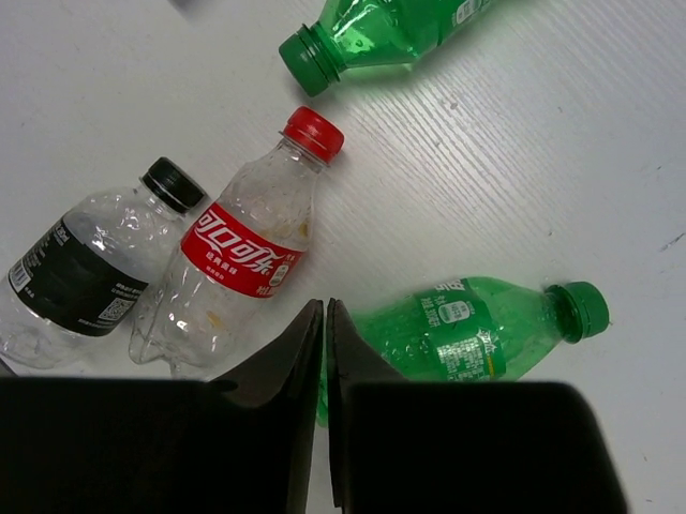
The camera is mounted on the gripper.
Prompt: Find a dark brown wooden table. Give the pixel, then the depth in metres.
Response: I don't see the dark brown wooden table anywhere in the frame.

Prompt: Is a black-capped bottle in the frame?
Response: yes

Prompt: In this picture, how far from the camera is the green bottle at pixel x=461, y=327? Use a full sentence.
Response: The green bottle at pixel x=461, y=327 is at a depth of 0.198 m.

Prompt: How long would a straight line from the spot at pixel x=595, y=243 to the crumpled red-capped bottle at pixel x=241, y=262 be? Use a full sentence.
Response: The 3D distance between the spot at pixel x=595, y=243 and the crumpled red-capped bottle at pixel x=241, y=262 comes to 0.196 m.

Prompt: is the camera less than 0.4 m away from the spot at pixel x=532, y=42
Response: yes

